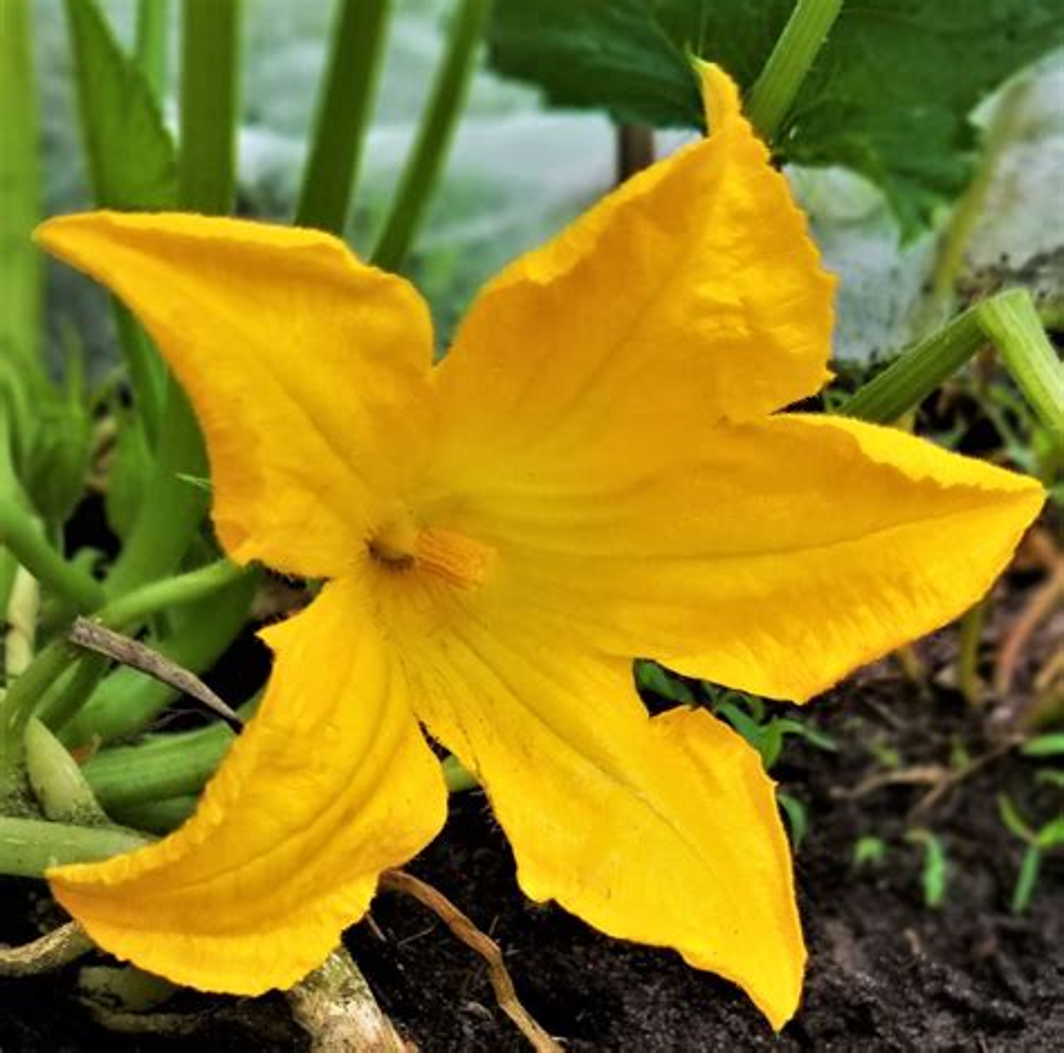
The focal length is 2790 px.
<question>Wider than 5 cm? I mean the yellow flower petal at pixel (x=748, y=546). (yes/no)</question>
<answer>No</answer>
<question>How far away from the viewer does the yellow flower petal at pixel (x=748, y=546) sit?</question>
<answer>42.3 cm</answer>
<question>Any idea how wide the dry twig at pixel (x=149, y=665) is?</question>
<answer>0.4 cm</answer>
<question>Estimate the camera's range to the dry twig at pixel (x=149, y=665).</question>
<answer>41.4 cm</answer>
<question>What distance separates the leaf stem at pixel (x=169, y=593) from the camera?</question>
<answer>41.9 cm</answer>
